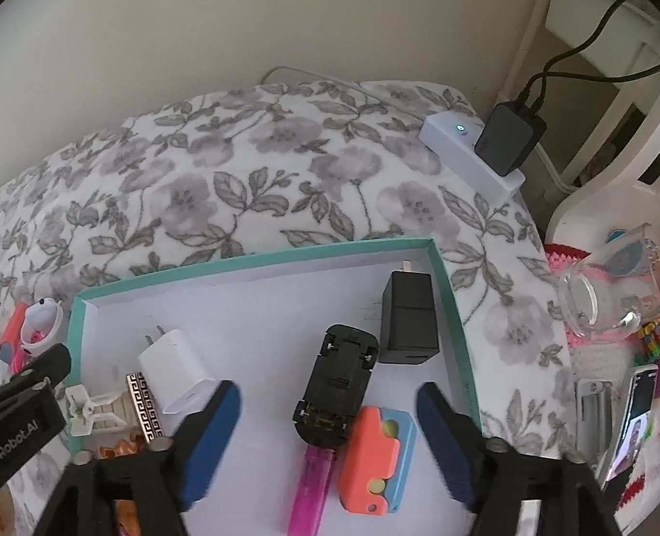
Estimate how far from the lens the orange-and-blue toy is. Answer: 14.5 centimetres
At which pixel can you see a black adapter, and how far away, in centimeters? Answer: (511, 139), 20.6 centimetres
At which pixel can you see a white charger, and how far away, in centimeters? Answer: (174, 371), 16.0 centimetres
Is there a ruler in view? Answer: no
